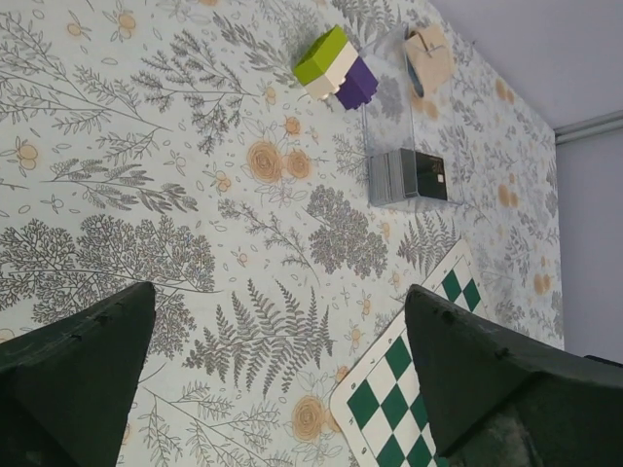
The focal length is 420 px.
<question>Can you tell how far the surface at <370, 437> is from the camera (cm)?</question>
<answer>About 42.9 centimeters from the camera.</answer>
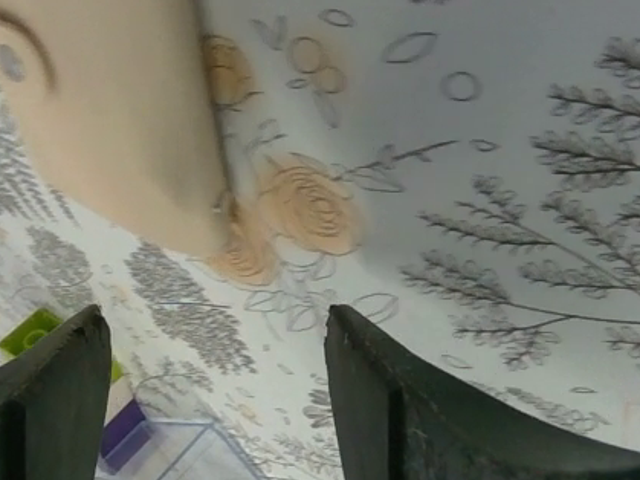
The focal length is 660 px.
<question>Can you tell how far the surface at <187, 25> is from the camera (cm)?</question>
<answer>About 13.6 centimeters from the camera.</answer>
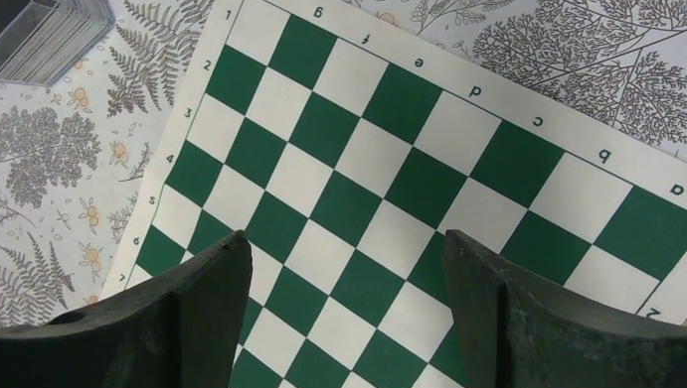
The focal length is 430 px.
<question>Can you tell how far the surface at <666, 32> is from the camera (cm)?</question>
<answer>About 20.7 centimeters from the camera.</answer>
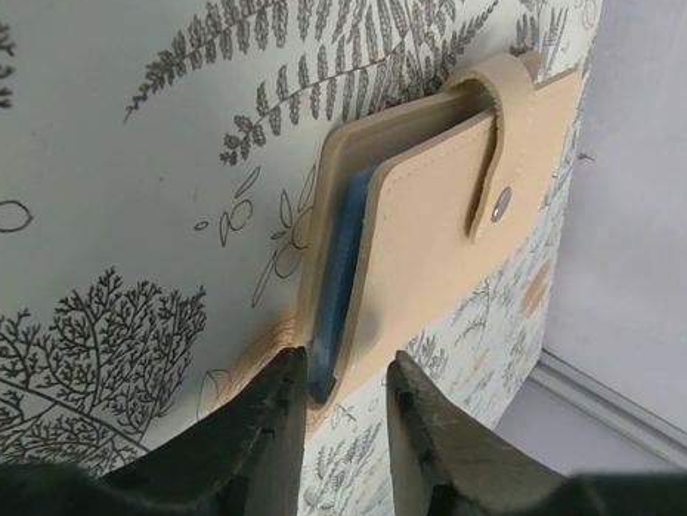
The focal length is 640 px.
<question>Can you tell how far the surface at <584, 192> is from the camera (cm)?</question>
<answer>About 35.9 centimeters from the camera.</answer>
